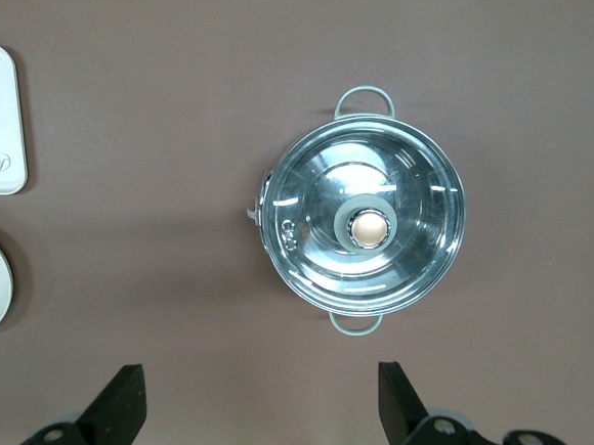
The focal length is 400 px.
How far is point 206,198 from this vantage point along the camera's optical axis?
0.603 meters

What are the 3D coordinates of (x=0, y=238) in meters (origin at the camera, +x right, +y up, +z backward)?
(-0.479, -0.026, -0.623)

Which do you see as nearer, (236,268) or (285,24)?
(285,24)

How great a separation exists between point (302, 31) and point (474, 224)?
378 millimetres

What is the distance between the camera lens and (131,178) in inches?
23.65

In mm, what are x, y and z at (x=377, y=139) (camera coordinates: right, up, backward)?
(102, 105, -505)

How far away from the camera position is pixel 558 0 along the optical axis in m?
0.544

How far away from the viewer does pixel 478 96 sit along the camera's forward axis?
0.567 m

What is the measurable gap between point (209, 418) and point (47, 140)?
1.702ft

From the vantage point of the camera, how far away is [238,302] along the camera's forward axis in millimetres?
630

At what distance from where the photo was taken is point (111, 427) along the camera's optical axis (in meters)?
0.118

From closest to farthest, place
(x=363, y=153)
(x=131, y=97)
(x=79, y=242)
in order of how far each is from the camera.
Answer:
(x=363, y=153) < (x=131, y=97) < (x=79, y=242)

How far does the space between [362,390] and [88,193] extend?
0.537 metres

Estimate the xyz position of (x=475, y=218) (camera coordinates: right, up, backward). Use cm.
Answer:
(26.7, 0.6, -59.6)

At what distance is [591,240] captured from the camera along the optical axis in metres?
0.596

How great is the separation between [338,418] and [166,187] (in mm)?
468

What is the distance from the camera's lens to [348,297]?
1.698 ft

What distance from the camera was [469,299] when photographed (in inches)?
24.23

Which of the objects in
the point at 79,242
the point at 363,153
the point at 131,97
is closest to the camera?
the point at 363,153

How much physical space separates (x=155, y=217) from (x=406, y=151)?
38.2 cm

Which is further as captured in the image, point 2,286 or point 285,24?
point 2,286

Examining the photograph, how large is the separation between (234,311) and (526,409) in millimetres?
499
